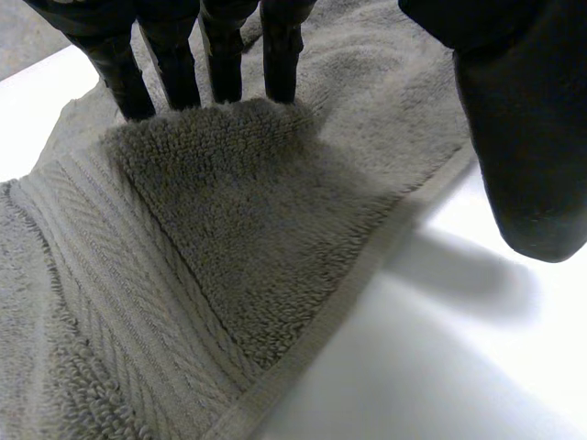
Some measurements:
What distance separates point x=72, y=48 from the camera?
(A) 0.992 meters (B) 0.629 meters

(B) 0.629 meters

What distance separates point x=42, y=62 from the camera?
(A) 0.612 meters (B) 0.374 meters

(A) 0.612 meters

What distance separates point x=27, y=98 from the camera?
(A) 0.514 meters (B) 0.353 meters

(A) 0.514 meters

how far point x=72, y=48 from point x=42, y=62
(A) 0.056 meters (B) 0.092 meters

(A) 0.056 meters

